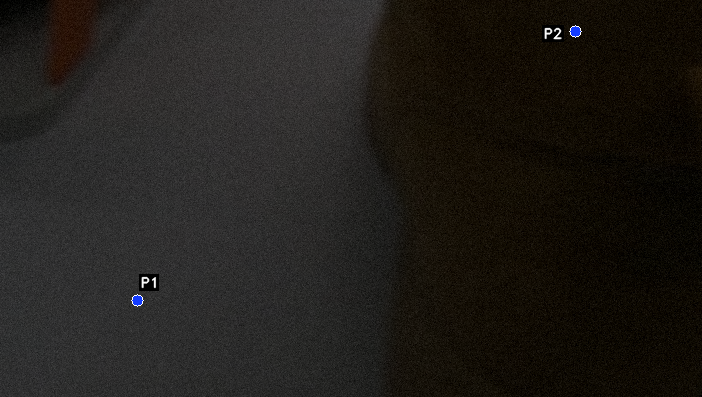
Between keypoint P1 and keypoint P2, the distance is 167 millimetres.
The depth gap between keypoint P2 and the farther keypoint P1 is 117 millimetres.
